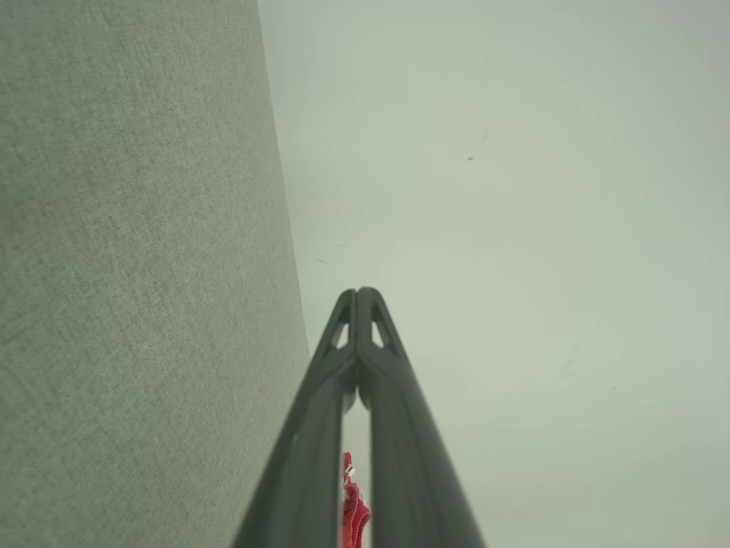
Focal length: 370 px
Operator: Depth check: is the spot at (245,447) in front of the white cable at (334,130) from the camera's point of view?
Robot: white cable not found
Operator: Estimate the distance that separates the pale wall at (550,229) and the spot at (7,125). Use centimetres.
Robot: 67.0 cm
